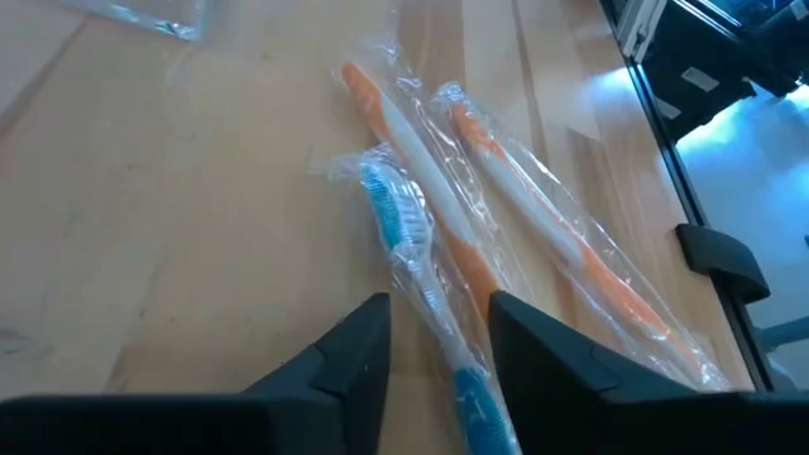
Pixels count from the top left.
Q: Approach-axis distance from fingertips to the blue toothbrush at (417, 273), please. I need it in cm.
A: Around 1.0 cm.
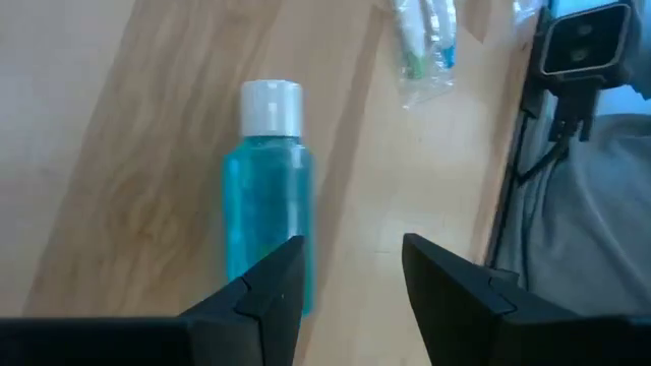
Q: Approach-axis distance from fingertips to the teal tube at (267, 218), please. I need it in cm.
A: Around 0.9 cm.
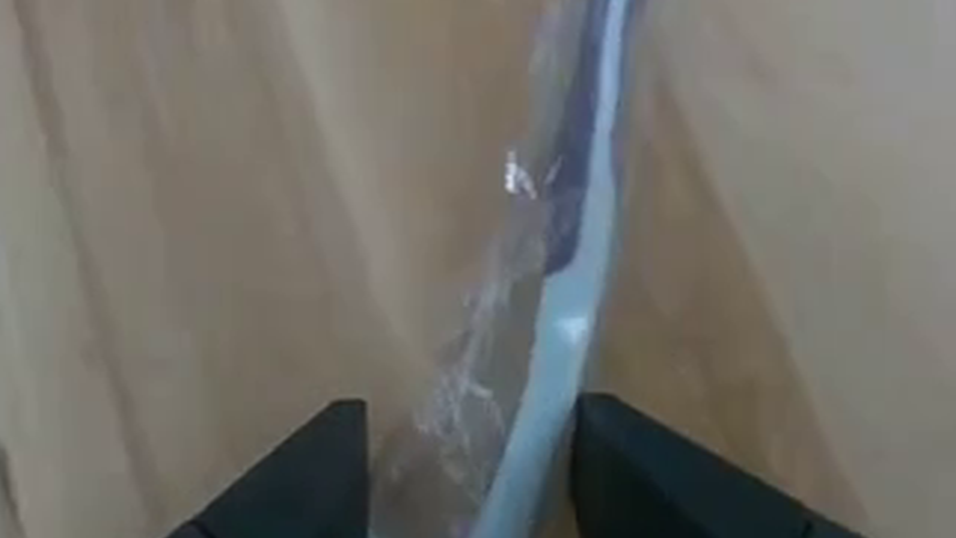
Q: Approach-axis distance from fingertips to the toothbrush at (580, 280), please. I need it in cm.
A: Around 0.9 cm.
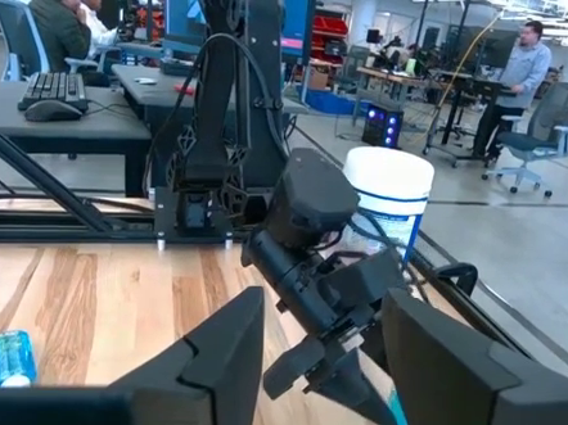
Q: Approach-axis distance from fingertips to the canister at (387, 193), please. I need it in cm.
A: Around 36.2 cm.
